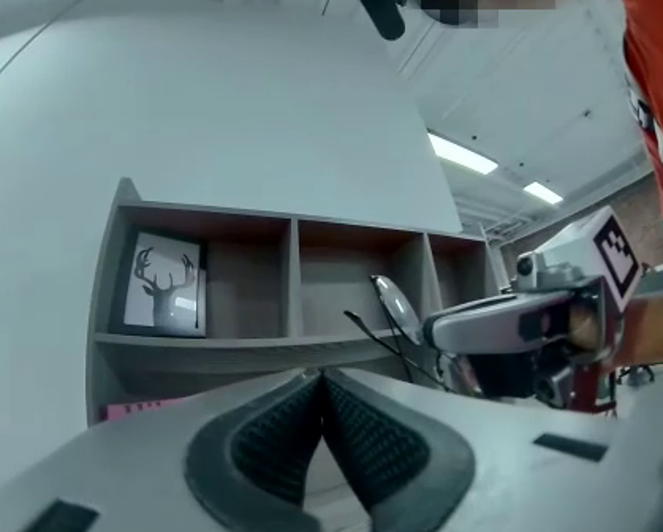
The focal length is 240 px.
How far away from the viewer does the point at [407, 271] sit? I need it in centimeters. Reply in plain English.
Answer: The z-distance from the camera to the point at [407, 271] is 57.7 cm.
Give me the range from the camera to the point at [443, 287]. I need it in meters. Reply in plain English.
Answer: In camera coordinates, the point at [443, 287] has a depth of 0.682 m.
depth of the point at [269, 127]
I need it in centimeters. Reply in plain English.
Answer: The estimated depth of the point at [269, 127] from the camera is 63.8 cm.
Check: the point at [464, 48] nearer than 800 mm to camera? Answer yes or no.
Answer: no
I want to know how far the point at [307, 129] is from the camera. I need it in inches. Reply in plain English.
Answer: Relative to the camera, the point at [307, 129] sits at a depth of 27.2 in.
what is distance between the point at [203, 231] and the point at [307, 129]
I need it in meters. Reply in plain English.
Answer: The vector from the point at [203, 231] to the point at [307, 129] has a length of 0.492 m.
